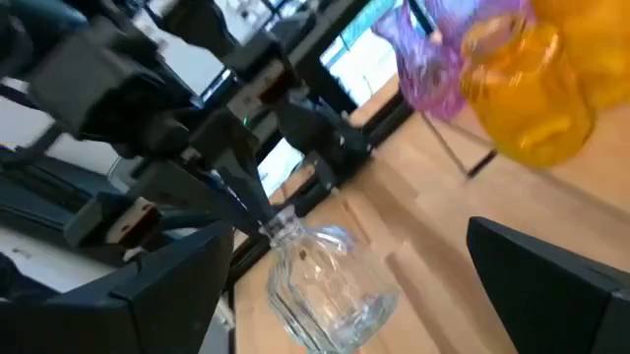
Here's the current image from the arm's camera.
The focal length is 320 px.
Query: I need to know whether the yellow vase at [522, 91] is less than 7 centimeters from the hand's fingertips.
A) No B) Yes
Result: A
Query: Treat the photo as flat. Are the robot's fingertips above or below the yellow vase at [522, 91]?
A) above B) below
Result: B
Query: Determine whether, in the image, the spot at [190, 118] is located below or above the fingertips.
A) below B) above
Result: B
